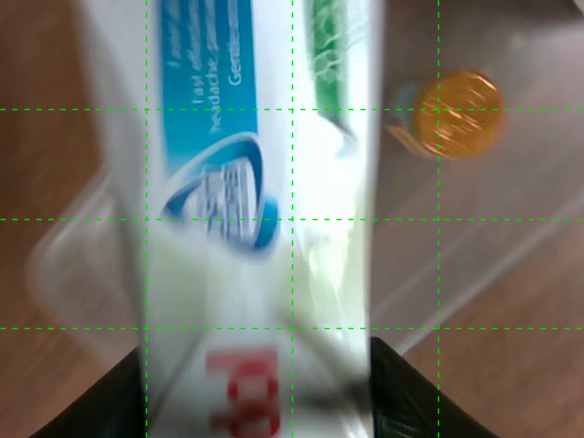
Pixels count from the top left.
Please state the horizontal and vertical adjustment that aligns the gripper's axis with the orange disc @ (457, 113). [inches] right 3.4 inches, then up 1.0 inches
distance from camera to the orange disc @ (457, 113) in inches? around 7.6 inches
